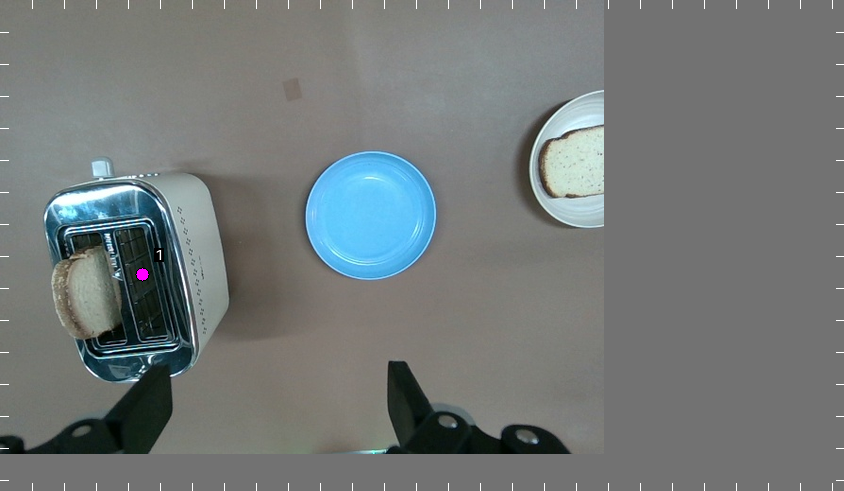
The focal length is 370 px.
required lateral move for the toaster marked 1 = left
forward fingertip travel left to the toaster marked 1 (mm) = 294
